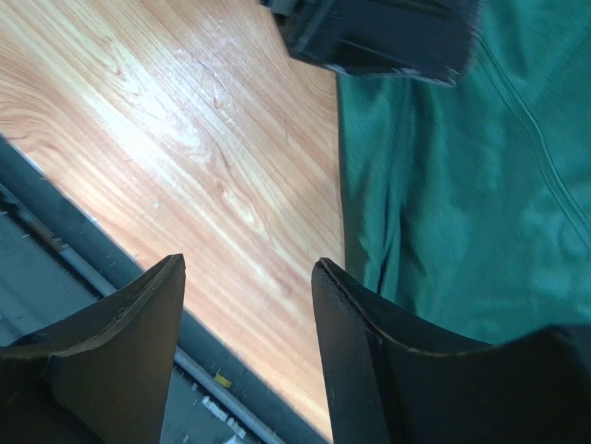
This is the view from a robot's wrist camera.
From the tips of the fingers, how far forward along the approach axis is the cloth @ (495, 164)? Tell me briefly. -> That'd be 78 millimetres.
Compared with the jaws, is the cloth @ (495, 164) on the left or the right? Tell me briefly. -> Right, I think.
